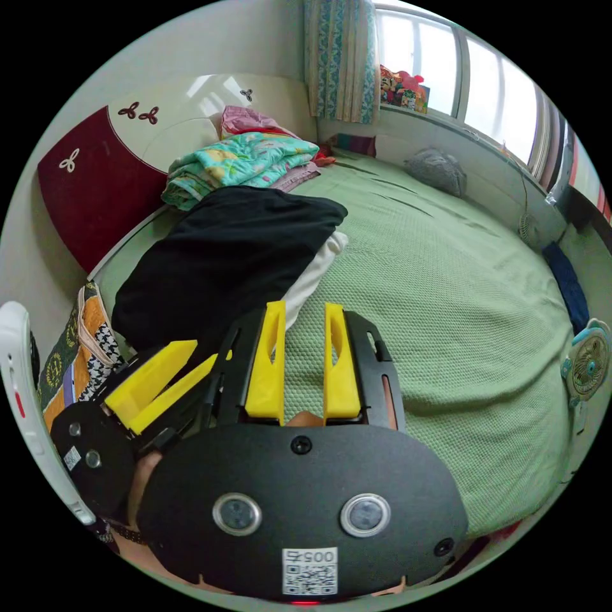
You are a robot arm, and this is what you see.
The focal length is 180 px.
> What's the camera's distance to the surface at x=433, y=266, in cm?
34.1 centimetres
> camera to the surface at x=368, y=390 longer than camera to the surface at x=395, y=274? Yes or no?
no
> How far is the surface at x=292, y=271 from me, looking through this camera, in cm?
21.9 centimetres
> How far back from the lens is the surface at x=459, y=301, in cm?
28.9 centimetres
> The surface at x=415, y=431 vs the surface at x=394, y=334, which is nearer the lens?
the surface at x=415, y=431
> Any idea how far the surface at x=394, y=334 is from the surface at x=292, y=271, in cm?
18.1 centimetres
